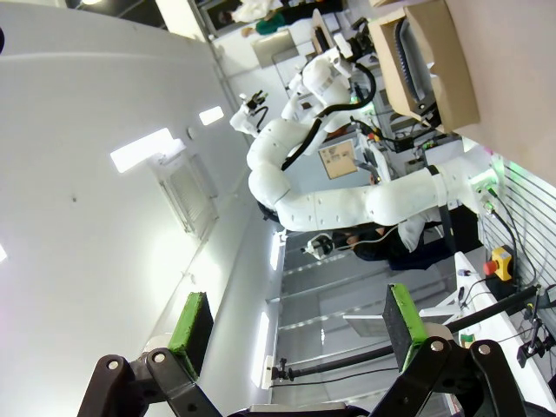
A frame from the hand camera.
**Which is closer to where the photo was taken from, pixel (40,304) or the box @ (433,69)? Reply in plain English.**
From the camera's viewpoint, the closer of pixel (40,304) and the box @ (433,69) is the box @ (433,69).

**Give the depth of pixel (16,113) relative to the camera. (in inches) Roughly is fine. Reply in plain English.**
In camera coordinates, pixel (16,113) has a depth of 55 inches.

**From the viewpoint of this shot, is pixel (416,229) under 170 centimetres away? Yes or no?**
no

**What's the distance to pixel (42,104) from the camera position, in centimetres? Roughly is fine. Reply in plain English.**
The camera sees pixel (42,104) at a depth of 161 centimetres.

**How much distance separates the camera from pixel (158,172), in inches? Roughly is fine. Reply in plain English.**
Seen from the camera, pixel (158,172) lies at a depth of 106 inches.

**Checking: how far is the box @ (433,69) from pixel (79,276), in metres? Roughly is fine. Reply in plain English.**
Going straight from the box @ (433,69) to pixel (79,276) covers 2.00 metres.

